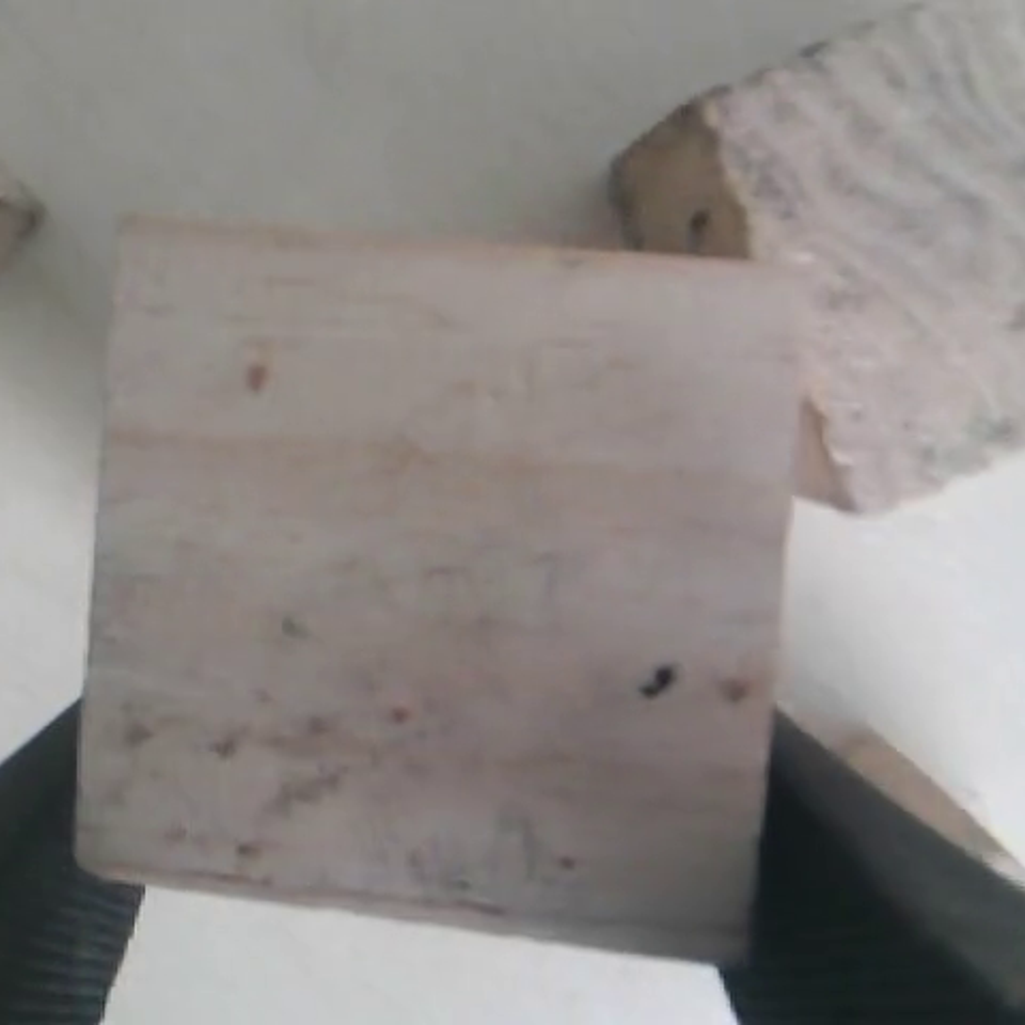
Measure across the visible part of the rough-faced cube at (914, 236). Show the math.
Real size ≈ 4.8 cm
Opposite edges: (829, 41), (1008, 450)
Apparent size = √((1008 − 829)² + (450 − 41)²) = 446 px
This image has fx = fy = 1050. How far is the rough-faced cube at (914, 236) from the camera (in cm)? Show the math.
Depth = focal length × real size / apparent size = 1050 × 4.8 / 446 = 11.3 cm
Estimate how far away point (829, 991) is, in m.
0.082
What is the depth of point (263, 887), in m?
0.077
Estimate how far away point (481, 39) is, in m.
0.156
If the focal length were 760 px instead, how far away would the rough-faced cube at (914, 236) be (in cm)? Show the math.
Depth = focal length × real size / apparent size = 760 × 4.8 / 446 = 8.2 cm
